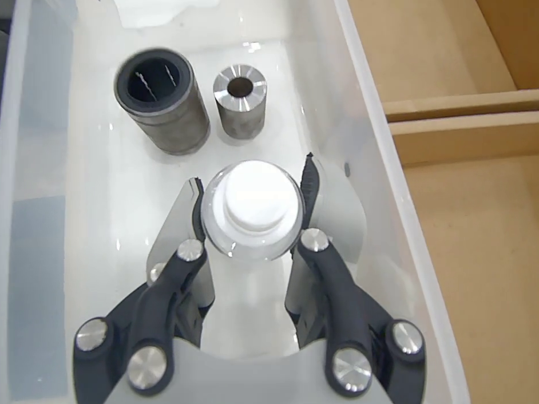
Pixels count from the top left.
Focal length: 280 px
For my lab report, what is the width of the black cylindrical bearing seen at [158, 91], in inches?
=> 1.9 in.
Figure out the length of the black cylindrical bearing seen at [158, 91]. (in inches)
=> 3.1 in.
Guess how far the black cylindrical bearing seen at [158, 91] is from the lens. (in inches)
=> 8.1 in.
